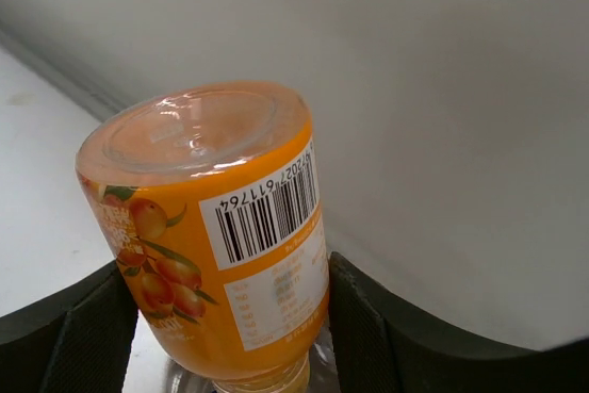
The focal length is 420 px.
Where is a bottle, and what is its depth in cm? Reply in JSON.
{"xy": [196, 178], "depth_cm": 8.3}
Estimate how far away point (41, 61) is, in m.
0.663
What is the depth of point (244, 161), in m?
0.085
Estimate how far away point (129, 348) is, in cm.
12.9
